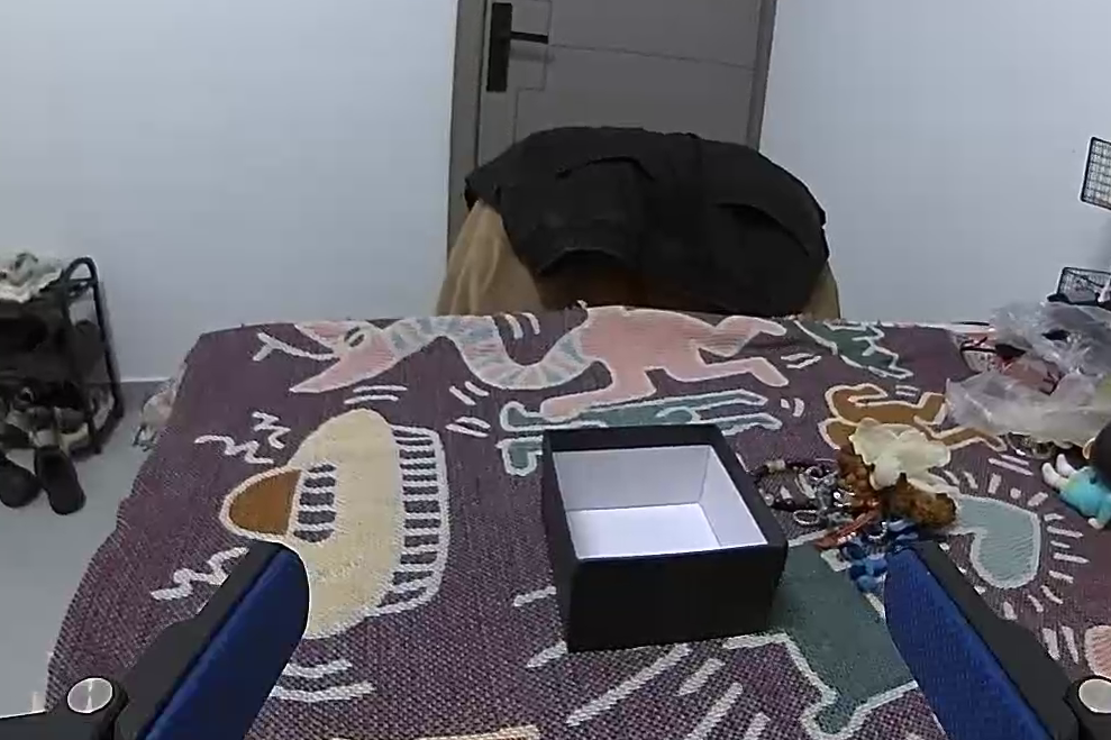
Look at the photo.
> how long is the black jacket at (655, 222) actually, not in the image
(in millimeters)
That's around 487 mm.
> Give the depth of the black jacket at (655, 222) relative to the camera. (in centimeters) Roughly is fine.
The black jacket at (655, 222) sits about 88 cm away.
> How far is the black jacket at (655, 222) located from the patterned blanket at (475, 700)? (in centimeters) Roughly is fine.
~69 cm
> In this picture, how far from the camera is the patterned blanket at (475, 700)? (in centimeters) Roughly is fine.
Somewhere near 28 cm.
